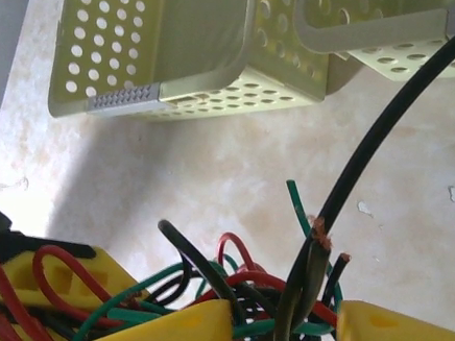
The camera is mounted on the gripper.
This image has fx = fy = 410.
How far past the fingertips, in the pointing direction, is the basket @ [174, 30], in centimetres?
31.4cm
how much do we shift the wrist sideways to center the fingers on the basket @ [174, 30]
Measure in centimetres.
left 9.6cm
